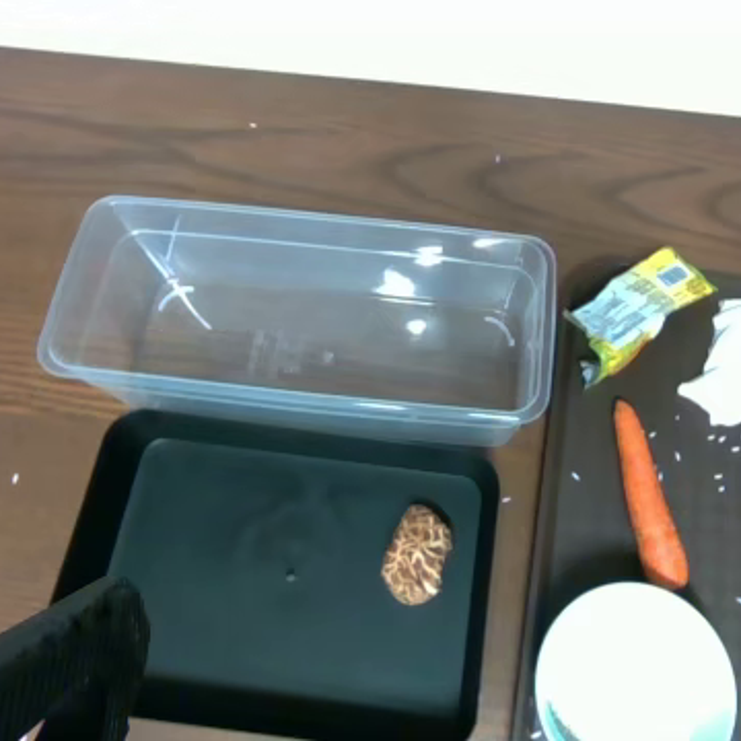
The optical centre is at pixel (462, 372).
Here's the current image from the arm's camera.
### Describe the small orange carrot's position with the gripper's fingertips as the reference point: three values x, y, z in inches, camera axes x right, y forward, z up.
5.2, 13.8, -3.4

